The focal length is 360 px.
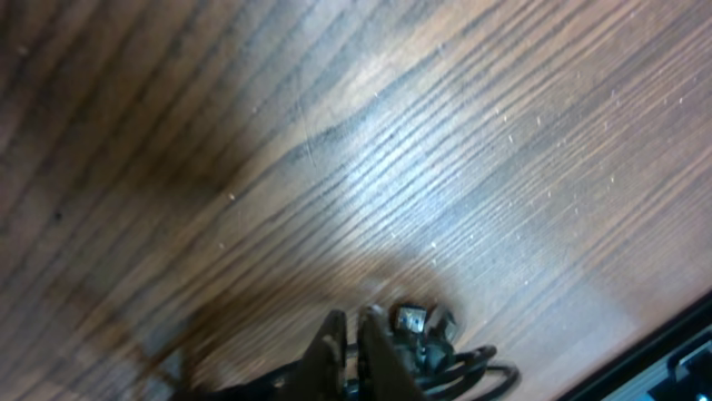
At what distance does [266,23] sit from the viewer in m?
0.091

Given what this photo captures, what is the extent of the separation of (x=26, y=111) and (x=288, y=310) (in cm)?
10.6

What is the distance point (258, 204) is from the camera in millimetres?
119

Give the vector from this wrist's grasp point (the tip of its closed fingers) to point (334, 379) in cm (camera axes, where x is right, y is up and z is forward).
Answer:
(-0.3, 0.0, -2.6)

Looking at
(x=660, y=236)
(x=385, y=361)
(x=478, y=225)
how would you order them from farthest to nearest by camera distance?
(x=660, y=236), (x=478, y=225), (x=385, y=361)

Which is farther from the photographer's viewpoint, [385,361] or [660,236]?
[660,236]

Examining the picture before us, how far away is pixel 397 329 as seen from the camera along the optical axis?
0.179m

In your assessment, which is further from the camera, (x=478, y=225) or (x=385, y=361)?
(x=478, y=225)

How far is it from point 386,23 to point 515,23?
44 mm

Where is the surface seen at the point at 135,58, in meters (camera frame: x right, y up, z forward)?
(-0.053, 0.034, 0.086)

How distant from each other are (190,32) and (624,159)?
18.9 centimetres

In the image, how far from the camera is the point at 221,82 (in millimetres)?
95

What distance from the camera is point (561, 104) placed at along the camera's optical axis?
13.8 cm

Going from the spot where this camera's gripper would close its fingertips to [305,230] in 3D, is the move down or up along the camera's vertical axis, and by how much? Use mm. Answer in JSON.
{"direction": "up", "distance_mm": 23}

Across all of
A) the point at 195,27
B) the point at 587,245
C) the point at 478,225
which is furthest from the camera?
the point at 587,245

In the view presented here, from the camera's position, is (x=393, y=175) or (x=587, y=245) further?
(x=587, y=245)

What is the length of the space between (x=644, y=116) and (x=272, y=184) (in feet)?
0.536

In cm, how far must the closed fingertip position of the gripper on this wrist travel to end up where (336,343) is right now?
2.2

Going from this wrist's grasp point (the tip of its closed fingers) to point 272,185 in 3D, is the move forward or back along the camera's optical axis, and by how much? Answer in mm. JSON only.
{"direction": "forward", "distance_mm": 21}

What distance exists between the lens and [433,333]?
0.189 m

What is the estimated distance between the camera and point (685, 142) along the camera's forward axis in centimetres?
17.9

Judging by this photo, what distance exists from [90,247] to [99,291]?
1.8cm

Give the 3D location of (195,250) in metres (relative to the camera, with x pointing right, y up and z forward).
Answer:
(-0.054, -0.016, 0.120)

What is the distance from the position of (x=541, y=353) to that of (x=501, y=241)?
0.148 m

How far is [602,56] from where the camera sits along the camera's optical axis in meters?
0.132

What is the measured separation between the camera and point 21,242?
0.329ft

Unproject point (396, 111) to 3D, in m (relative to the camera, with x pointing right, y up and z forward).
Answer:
(0.013, 0.029, 0.117)
